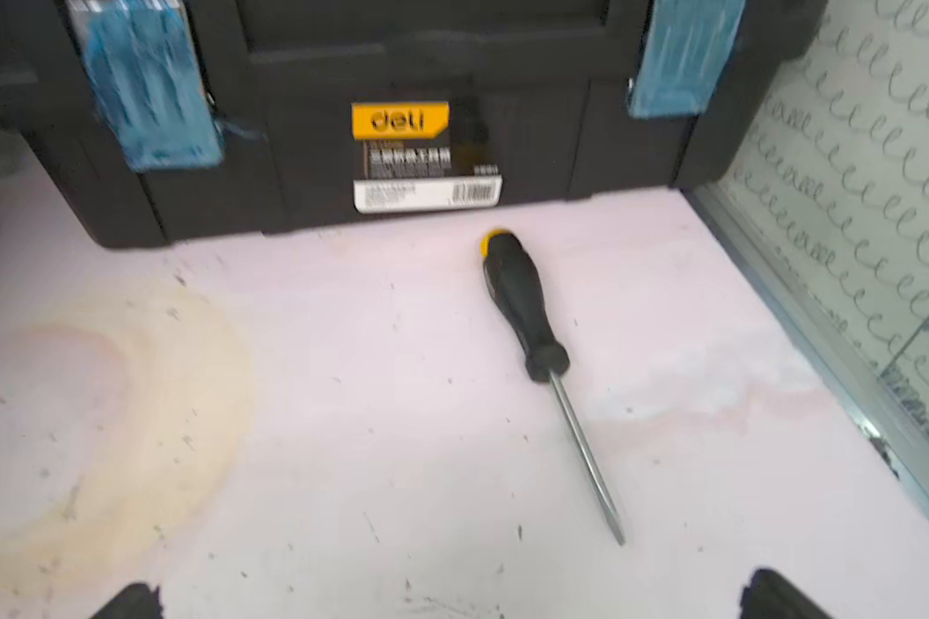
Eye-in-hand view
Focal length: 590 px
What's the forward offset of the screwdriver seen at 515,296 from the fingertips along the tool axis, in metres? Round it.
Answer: 0.20 m
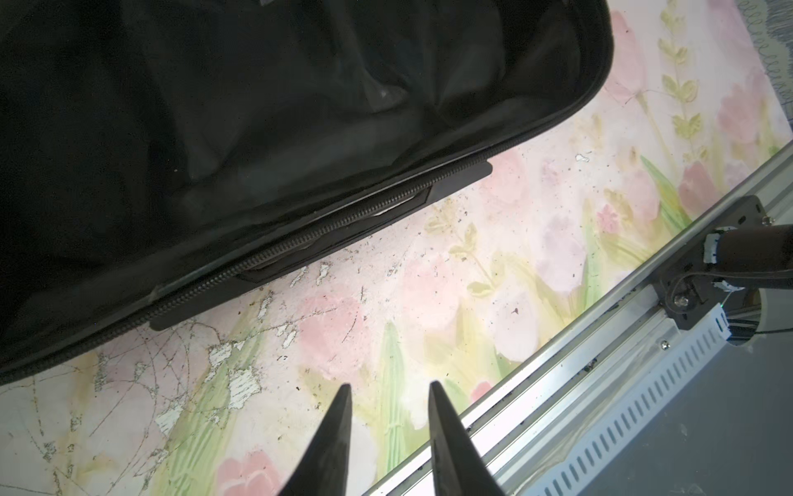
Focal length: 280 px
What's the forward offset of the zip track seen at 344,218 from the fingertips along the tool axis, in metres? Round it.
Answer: 0.07 m
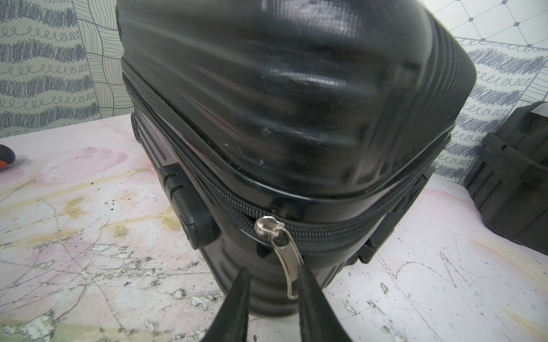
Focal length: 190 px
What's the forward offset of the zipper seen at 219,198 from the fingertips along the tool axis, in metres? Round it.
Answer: 0.03 m
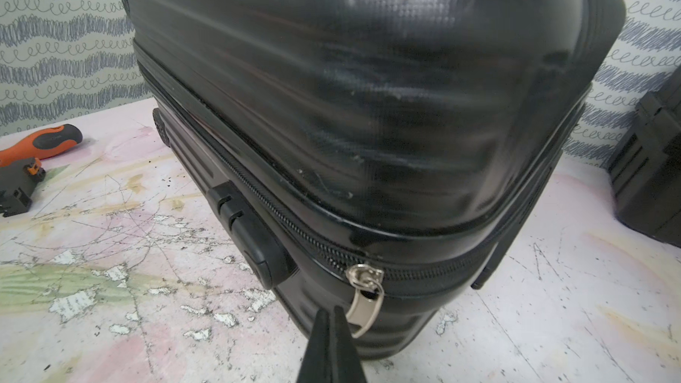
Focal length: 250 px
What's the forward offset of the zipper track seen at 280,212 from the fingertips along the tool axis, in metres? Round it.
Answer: 0.03 m
